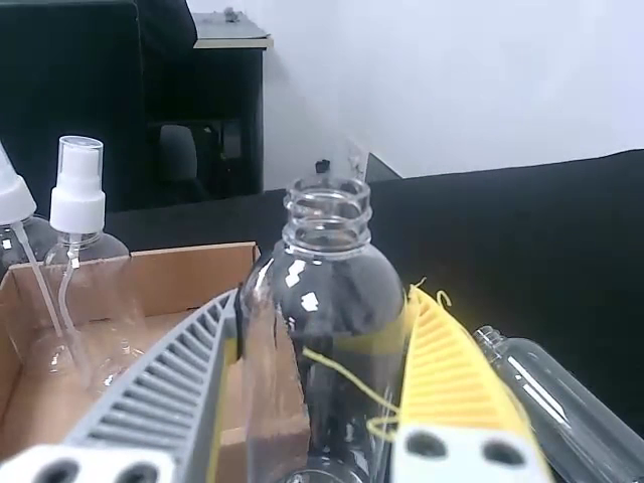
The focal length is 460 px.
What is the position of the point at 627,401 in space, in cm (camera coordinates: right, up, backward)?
(21.1, -11.1, -30.3)

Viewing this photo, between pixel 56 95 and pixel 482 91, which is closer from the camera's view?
pixel 56 95

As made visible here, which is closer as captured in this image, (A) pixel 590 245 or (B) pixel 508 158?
(A) pixel 590 245

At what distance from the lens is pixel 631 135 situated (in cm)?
61.9

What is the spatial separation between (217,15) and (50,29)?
103.7cm

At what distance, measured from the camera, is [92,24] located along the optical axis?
583 mm

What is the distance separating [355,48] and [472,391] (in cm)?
129.6

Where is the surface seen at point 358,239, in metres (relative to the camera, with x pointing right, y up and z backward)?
(0.011, -0.001, -0.103)

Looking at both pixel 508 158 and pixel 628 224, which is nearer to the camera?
pixel 628 224

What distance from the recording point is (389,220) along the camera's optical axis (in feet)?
1.75

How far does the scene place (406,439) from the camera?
0.07 meters

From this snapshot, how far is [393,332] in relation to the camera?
0.344ft

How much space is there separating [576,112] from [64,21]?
71.4 cm

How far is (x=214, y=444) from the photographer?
9.1cm

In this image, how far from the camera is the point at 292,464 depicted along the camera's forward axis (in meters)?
0.11

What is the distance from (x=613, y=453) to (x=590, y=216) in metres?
0.40

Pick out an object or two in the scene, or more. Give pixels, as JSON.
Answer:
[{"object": "upright clear bottle", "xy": [327, 273]}]

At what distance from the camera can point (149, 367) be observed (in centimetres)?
9.5
